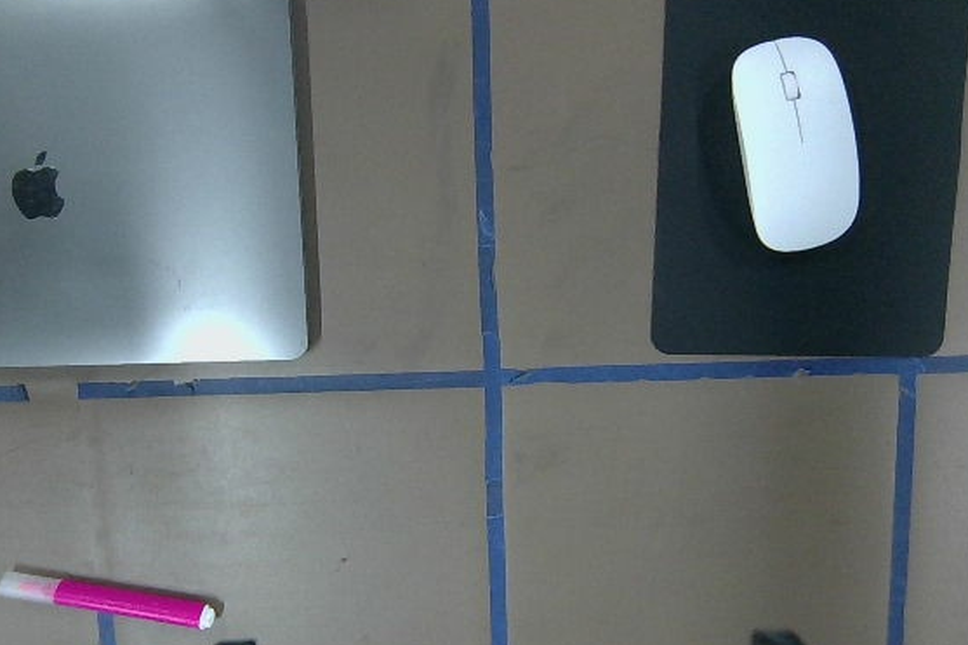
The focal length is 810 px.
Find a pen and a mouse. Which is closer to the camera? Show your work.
Pen: pixel (106, 597), depth ~ 50.1 cm
Mouse: pixel (795, 143), depth ~ 42.5 cm
Comparison: 42.5 < 50.1
Closer: mouse
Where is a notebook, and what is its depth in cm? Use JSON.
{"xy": [89, 171], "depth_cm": 46.4}
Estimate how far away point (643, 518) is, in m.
0.483
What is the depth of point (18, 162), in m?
0.465
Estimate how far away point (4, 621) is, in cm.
51.6
